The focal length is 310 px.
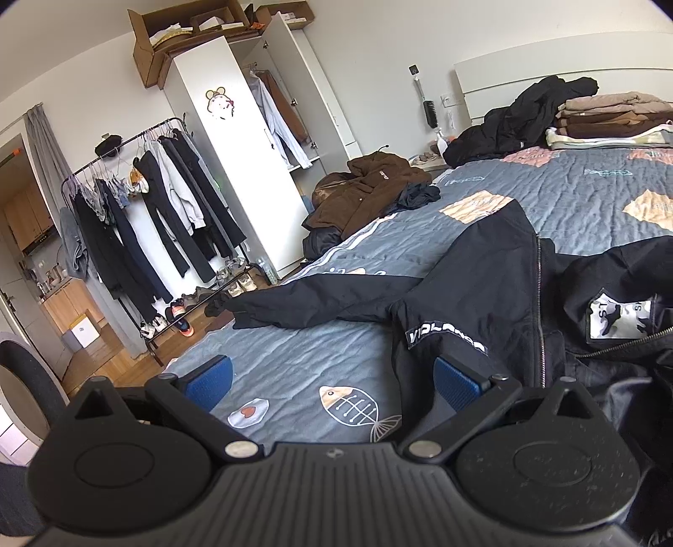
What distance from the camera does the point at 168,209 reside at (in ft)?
5.655

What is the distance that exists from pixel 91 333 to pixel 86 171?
6.428 ft

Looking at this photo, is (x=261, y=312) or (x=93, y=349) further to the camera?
(x=93, y=349)

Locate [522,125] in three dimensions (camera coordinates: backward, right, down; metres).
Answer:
(-0.975, 0.756, -0.639)

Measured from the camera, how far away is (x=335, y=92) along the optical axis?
2.183 meters

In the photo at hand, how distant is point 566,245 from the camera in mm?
451

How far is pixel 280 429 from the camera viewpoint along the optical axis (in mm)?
388

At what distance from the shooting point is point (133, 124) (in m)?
1.775

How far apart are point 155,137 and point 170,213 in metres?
0.567

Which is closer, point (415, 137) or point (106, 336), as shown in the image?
point (415, 137)

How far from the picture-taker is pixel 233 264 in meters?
2.144

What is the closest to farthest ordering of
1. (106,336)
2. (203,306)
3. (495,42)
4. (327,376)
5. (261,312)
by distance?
(327,376), (261,312), (495,42), (203,306), (106,336)

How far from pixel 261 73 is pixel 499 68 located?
5.501 feet

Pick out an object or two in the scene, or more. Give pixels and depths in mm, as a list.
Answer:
- grey quilted fish-print bed [294,358]: 524 mm

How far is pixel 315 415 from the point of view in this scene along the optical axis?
388 millimetres

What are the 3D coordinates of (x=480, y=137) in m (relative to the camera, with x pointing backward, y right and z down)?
(-1.179, 0.649, -0.656)

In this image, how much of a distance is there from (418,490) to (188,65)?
88.68 inches

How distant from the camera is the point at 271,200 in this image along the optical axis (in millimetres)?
1955
